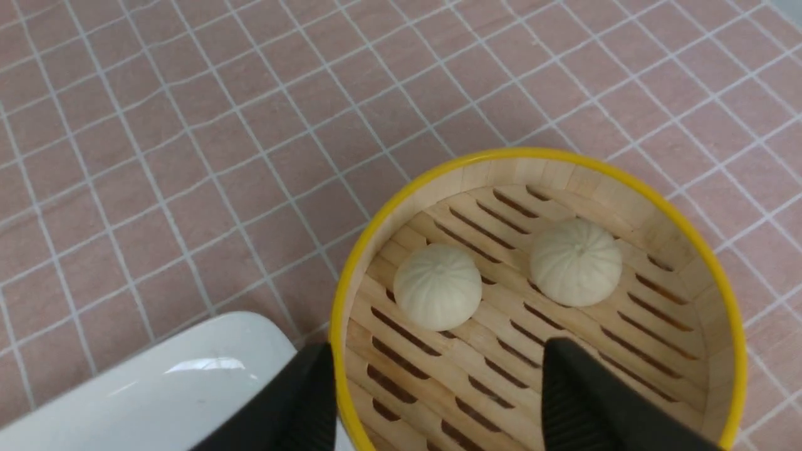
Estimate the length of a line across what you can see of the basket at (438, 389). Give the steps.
True size ≈ 21.8 cm
Opposite edges: (335, 302), (734, 297)
Apparent size = √((734 − 335)² + (302 − 297)²) = 399 px
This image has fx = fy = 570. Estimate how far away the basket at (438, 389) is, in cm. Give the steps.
Depth = focal length × true size ÷ apparent size = 570 × 21.8 ÷ 399 = 31.1 cm
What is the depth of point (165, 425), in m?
0.35
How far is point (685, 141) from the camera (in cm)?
42.7
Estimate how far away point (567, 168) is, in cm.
35.3
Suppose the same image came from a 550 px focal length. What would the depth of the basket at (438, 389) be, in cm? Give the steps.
Depth = focal length × true size ÷ apparent size = 550 × 21.8 ÷ 399 = 30.1 cm
